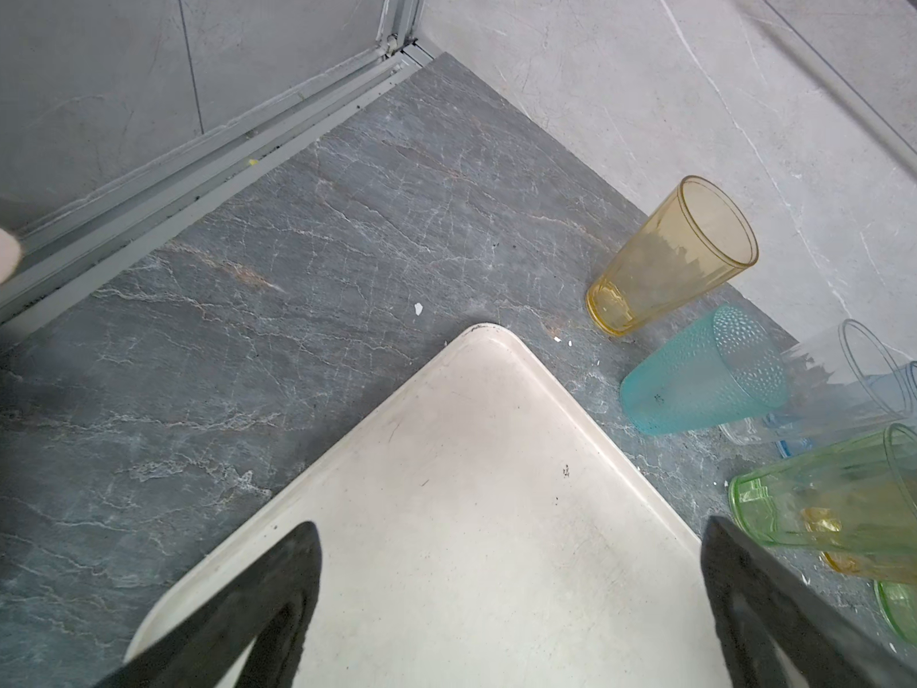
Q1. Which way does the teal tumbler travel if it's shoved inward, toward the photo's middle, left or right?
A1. left

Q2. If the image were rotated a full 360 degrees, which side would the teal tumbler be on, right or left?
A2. right

